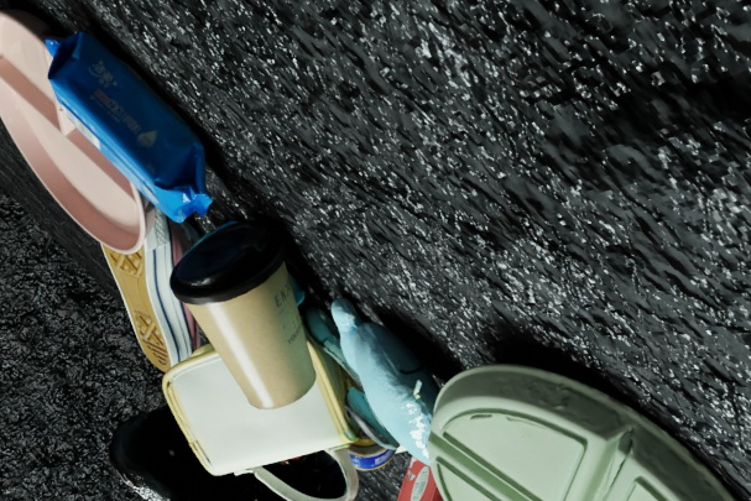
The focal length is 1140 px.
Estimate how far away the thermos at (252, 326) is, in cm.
88.5
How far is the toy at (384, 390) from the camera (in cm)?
82.9
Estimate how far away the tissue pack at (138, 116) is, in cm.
82.6
